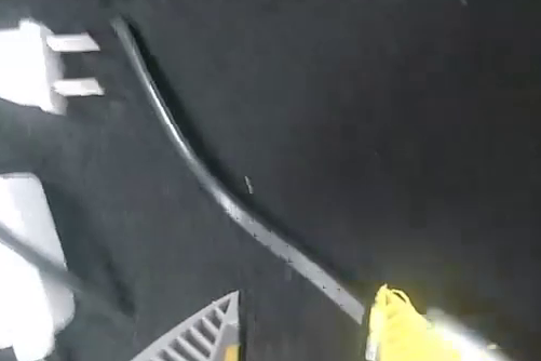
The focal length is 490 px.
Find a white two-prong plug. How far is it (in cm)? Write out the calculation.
Position in the image: (30, 64)
Edges: (24, 105), (42, 24)
Apparent size = sqrt((42 - 24)^2 + (105 - 24)^2) = 83 px
Actual size ≈ 2.5 cm
Depth = focal length * actual size / apparent size = 490 * 2.5 / 83 = 14.8 cm
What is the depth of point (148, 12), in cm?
15.1
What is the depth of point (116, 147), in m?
0.16
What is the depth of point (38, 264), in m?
0.15
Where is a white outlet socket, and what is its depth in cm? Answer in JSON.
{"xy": [3, 271], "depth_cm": 14.4}
